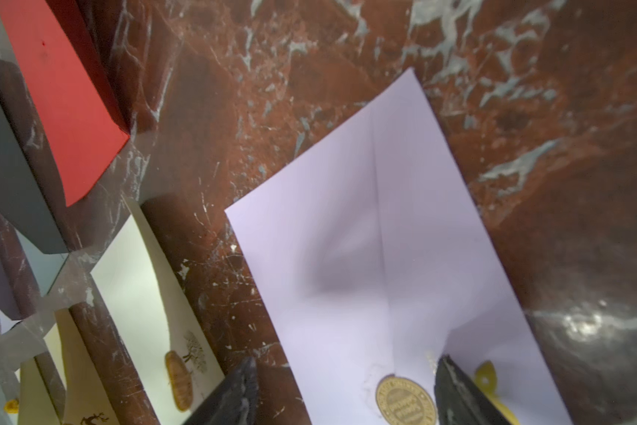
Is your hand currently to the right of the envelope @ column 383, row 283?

No

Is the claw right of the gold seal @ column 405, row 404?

No

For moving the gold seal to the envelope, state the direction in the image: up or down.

Up

